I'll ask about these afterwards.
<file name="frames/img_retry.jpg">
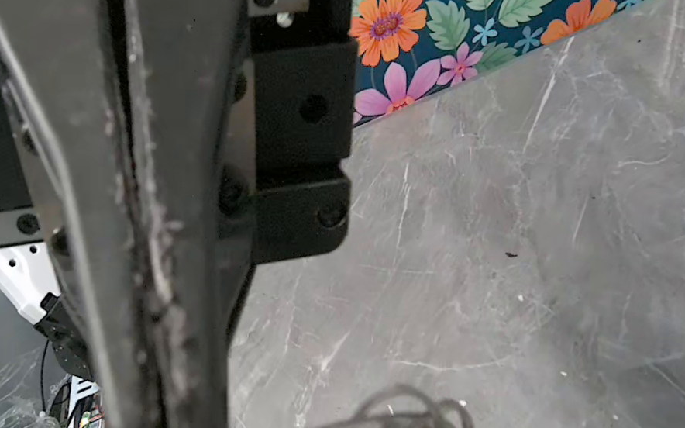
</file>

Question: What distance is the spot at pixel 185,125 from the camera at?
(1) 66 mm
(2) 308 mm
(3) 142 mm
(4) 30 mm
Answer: (1) 66 mm

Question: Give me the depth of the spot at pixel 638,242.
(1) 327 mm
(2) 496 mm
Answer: (2) 496 mm

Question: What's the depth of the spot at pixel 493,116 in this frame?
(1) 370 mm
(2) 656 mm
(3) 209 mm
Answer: (2) 656 mm

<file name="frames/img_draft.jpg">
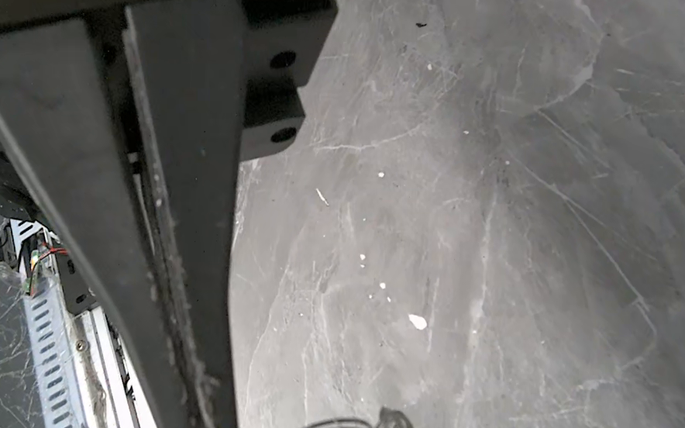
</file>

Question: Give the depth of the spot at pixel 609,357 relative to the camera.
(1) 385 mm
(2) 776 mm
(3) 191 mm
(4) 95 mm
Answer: (1) 385 mm

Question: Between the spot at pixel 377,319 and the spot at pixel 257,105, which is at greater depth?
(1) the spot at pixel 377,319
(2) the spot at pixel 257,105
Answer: (1) the spot at pixel 377,319

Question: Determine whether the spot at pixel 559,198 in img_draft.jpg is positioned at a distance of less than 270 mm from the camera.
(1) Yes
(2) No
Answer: (2) No

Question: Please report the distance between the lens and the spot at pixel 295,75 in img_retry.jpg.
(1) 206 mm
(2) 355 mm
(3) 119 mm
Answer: (3) 119 mm

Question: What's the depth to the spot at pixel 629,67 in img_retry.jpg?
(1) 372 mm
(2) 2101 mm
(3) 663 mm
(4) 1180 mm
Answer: (3) 663 mm

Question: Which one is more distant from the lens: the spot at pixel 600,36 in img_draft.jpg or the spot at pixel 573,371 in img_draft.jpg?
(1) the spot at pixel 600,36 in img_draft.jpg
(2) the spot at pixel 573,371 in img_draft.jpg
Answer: (1) the spot at pixel 600,36 in img_draft.jpg

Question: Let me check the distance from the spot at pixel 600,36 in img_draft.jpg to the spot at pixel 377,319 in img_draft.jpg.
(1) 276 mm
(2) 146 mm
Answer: (1) 276 mm

